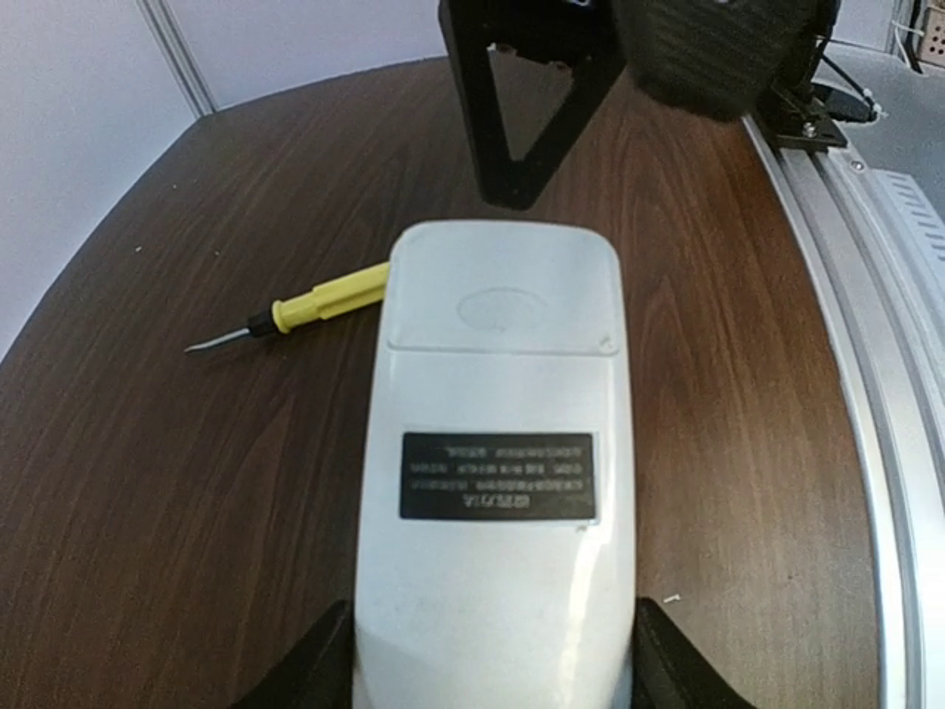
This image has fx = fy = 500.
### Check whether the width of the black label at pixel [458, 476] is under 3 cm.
yes

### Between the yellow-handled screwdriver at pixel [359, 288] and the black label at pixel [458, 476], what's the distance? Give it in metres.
0.193 m

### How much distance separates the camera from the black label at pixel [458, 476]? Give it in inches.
3.5 in

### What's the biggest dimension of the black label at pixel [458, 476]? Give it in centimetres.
3.5 cm

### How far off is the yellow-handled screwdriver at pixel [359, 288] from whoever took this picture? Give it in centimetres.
26.1 cm

